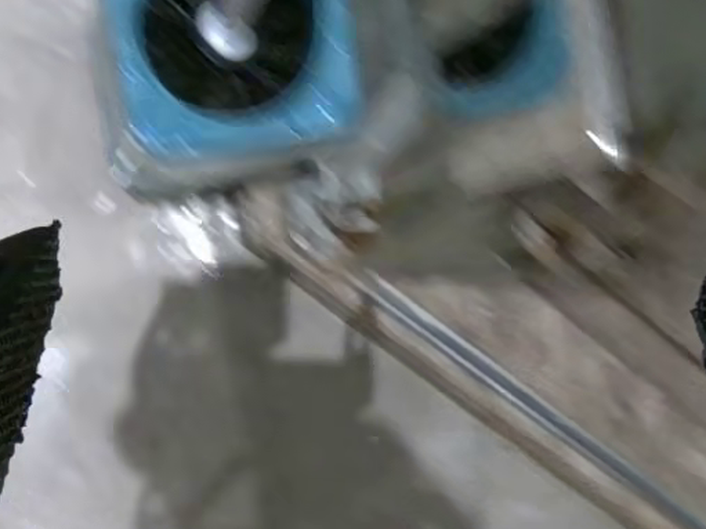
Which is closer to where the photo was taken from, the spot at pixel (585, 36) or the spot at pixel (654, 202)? the spot at pixel (585, 36)
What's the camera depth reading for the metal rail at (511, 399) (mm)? 568 mm
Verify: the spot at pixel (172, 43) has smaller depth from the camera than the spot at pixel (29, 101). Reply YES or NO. YES
